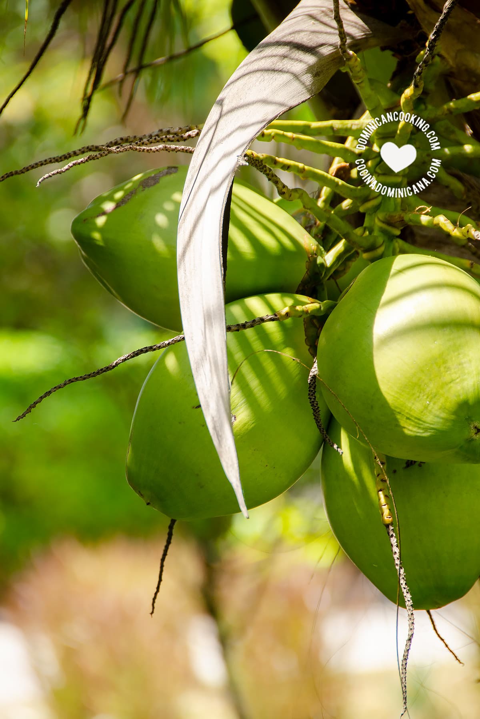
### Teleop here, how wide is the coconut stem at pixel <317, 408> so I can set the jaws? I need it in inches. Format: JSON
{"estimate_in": 0.3}

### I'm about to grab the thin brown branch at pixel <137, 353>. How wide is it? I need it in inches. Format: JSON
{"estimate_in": 0.2}

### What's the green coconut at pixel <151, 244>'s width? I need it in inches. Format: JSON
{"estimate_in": 6.7}

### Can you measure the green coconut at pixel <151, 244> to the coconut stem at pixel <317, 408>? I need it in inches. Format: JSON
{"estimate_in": 10.6}

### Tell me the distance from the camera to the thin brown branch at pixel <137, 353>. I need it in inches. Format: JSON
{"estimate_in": 33.1}

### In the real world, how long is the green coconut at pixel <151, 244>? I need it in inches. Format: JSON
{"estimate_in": 10.1}

